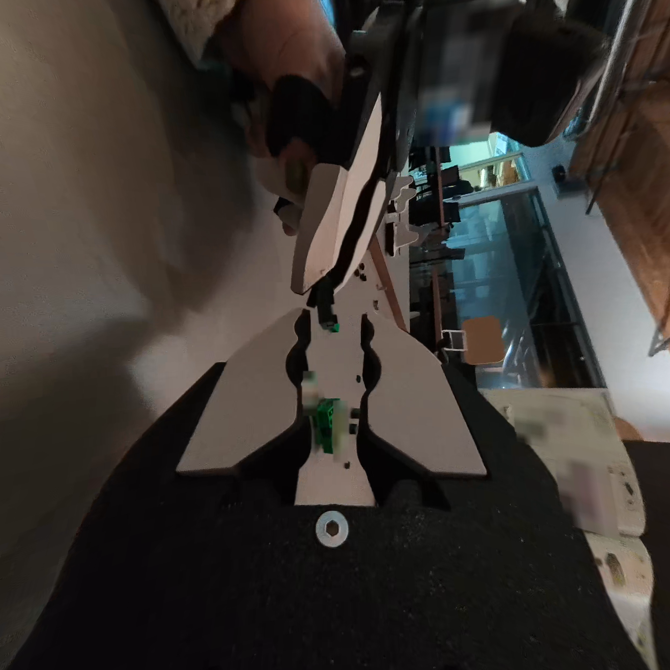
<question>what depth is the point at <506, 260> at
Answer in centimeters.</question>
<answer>453.4</answer>
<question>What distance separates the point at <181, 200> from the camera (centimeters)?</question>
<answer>14.3</answer>
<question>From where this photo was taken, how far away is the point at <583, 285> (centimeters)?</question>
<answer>384.3</answer>
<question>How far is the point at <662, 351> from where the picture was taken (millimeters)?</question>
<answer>3165</answer>
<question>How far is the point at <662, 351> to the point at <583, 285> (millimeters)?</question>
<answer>1132</answer>
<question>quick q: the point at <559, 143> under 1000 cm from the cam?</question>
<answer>Yep.</answer>
